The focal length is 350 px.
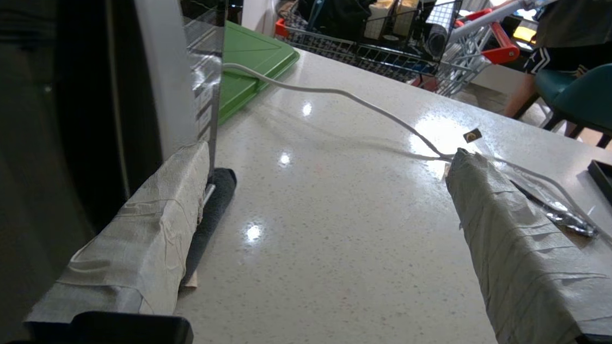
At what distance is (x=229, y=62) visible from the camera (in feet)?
1.894

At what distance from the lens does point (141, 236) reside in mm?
81

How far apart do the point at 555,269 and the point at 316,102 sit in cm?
51.0

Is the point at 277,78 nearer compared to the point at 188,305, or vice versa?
the point at 188,305

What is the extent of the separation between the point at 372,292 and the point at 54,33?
1.023ft

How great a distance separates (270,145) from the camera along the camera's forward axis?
0.463m

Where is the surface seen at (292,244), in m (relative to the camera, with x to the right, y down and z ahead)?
(-0.015, 0.073, 0.357)

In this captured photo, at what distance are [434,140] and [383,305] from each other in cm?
32.6

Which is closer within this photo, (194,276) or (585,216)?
(194,276)

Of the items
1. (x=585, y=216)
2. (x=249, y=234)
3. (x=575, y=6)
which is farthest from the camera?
(x=575, y=6)

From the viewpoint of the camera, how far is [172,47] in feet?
0.437

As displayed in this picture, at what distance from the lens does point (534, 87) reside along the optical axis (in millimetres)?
1894

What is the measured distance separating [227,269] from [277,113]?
0.268 meters

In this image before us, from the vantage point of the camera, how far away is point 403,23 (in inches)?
42.27

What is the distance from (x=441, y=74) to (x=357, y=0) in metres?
0.339

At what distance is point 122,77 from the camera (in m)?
0.129

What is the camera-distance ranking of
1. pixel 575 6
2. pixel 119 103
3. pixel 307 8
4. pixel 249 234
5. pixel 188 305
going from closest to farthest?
pixel 119 103
pixel 188 305
pixel 249 234
pixel 307 8
pixel 575 6

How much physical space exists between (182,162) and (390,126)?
49.8 cm

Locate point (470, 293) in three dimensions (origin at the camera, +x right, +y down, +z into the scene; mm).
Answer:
(169, 125, 365)

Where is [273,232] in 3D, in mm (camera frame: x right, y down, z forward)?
(-34, 62, 362)

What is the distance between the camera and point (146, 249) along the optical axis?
0.078 metres

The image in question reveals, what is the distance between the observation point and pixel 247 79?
1.775 ft

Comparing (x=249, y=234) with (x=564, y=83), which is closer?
(x=249, y=234)
